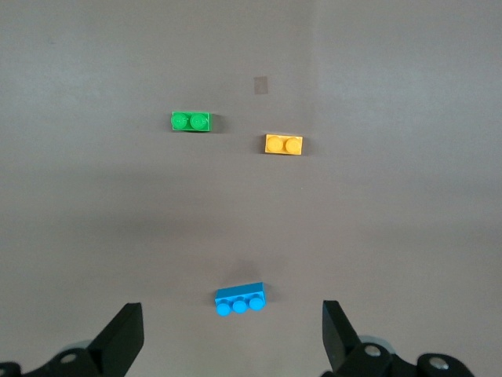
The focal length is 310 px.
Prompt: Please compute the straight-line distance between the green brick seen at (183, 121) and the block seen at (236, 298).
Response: Around 34.3 centimetres

